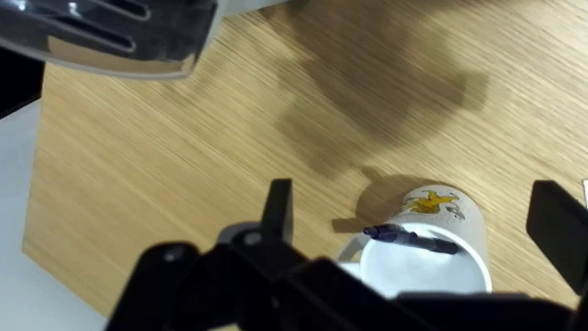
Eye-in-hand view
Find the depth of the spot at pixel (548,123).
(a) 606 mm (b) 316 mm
b
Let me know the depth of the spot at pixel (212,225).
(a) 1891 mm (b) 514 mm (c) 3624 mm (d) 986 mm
b
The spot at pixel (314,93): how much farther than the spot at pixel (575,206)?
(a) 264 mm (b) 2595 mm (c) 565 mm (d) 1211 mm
a
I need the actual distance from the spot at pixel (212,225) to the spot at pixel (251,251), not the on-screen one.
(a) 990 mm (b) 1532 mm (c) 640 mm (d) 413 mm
d
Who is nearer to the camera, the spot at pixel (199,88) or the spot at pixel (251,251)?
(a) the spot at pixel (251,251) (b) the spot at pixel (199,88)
a
